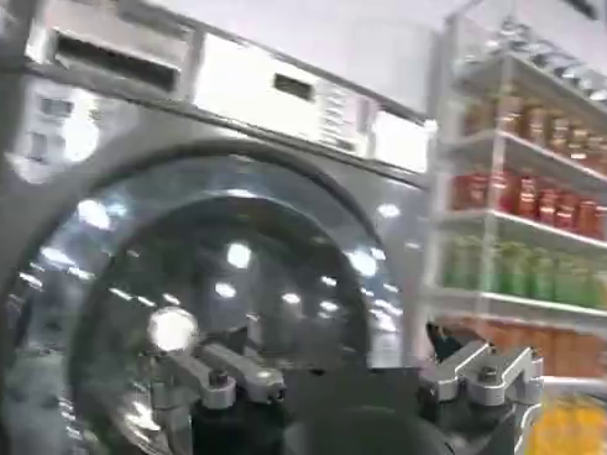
Where along the depth axis is the spot at pixel (383, 352), counting from the camera? Roughly is fine. Say it as you would aloud. Two feet
Estimate the true distance between the spot at pixel (518, 187) and the chrome-ringed round door seen at (231, 284). Roughly is fine. Say it as you would aloud. Five feet
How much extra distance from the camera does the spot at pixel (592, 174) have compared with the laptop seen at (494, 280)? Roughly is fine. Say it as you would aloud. Not found
Check whether the distance from the camera to the spot at pixel (454, 36) is below 10 feet. (yes/no) Yes
